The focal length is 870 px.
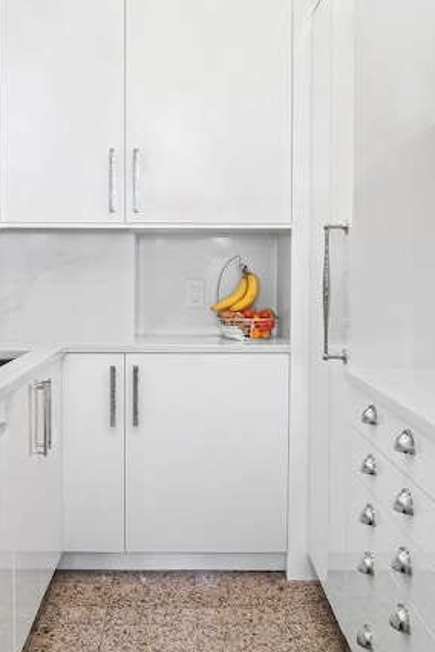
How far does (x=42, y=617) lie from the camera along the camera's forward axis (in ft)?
9.31

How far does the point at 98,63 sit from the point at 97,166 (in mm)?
386

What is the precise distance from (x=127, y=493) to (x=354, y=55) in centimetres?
174

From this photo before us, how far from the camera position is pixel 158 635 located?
2.73m

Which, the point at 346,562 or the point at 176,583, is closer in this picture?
the point at 346,562

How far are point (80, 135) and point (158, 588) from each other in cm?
164

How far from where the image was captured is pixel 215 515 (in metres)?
3.23

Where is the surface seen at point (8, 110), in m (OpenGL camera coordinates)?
(-0.78, 0.80, -3.14)

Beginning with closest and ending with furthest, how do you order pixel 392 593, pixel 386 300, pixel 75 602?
pixel 392 593 → pixel 386 300 → pixel 75 602

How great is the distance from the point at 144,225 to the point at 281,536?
1225 millimetres

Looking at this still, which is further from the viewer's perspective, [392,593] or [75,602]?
[75,602]

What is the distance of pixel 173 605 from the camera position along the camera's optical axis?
2.97 metres

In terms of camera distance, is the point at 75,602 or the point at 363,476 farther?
the point at 75,602

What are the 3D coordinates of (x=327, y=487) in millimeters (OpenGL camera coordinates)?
(338, -495, -2818)

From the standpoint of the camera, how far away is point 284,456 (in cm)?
321

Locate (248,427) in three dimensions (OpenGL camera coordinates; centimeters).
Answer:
(11, -36, -320)

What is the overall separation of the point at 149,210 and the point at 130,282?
0.34 metres

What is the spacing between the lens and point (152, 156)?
126 inches

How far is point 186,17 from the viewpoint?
10.3ft

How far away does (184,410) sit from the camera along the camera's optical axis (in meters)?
3.18

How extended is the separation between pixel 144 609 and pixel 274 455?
0.69m

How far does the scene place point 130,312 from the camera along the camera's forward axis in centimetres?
342

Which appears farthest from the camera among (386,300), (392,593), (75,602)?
(75,602)
